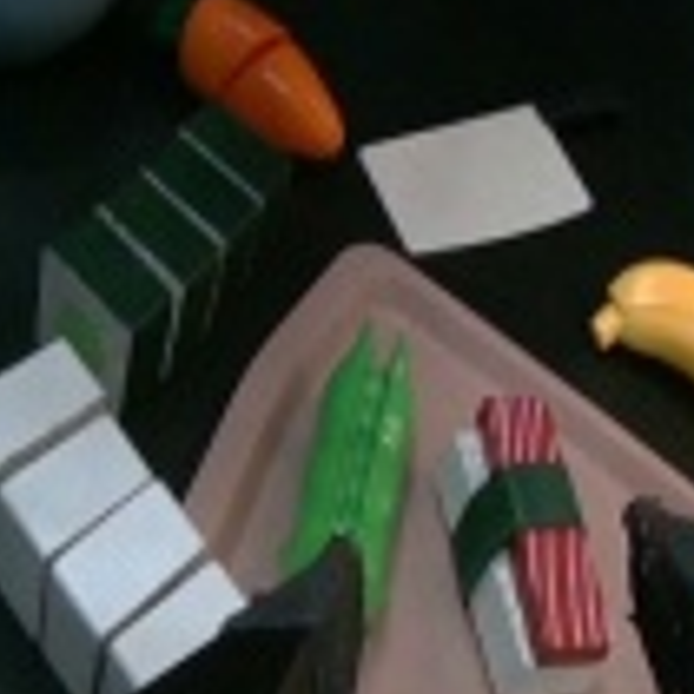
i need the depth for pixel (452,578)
About 14 inches

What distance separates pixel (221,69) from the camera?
About 17 inches

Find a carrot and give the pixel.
(261,69)

